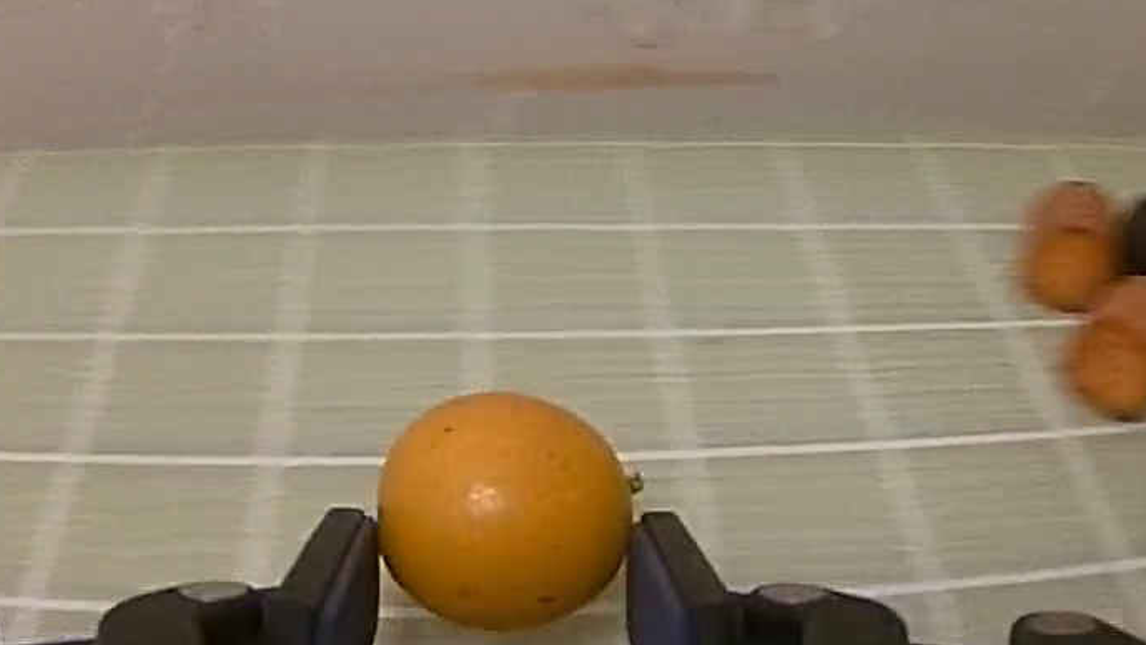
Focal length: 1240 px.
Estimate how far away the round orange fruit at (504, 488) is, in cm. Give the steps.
True size: about 3.0 cm
Opposite edges: (504, 393), (504, 630)
Size in pixels = 630 - 393 = 237 px
Distance from the camera = focal length * true size / size in pixels = 1240 * 3.0 / 237 = 15.7 cm
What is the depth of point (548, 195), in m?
0.285
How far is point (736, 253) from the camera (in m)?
0.268
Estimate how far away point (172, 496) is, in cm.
21.0
